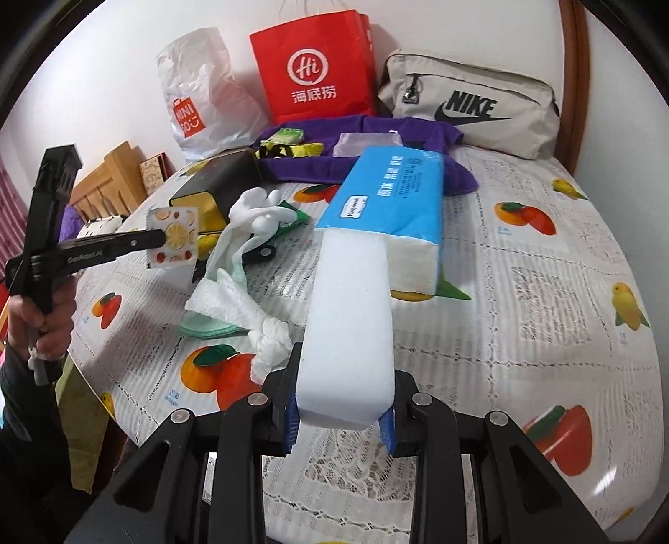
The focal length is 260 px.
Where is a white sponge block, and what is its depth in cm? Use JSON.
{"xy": [345, 388], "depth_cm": 7.7}
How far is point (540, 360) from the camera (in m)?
0.14
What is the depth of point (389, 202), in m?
0.18
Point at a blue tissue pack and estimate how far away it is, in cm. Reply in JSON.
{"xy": [391, 193], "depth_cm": 18.4}
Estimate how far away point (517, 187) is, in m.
0.28
